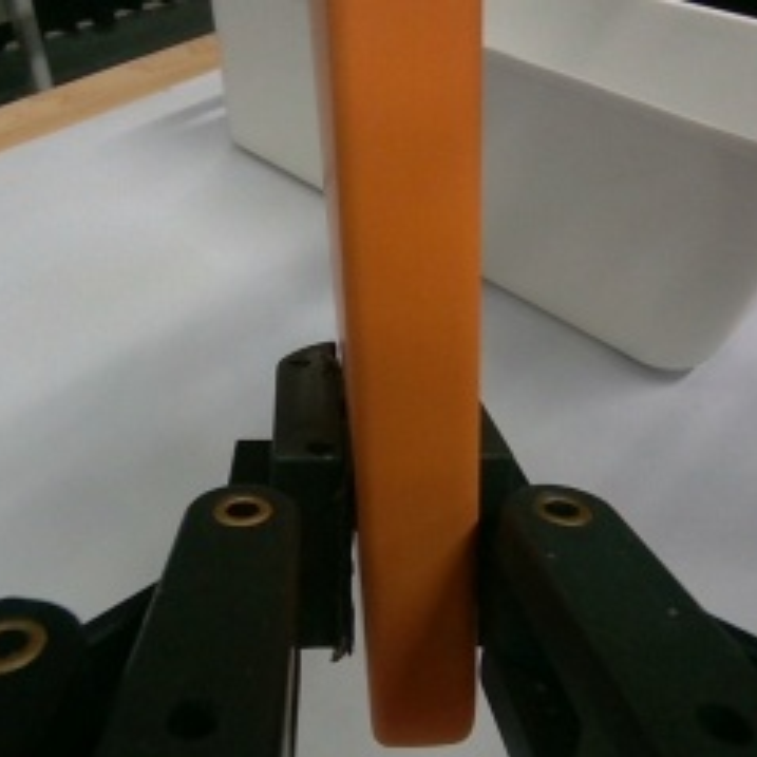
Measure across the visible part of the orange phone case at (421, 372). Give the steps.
Physical size: about 1.4 cm
Edge pixels: (346, 372), (476, 372)
Apparent size = 476 - 346 = 130 px
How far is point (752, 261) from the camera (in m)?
0.212
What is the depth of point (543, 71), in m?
0.222
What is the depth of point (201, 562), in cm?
6.6
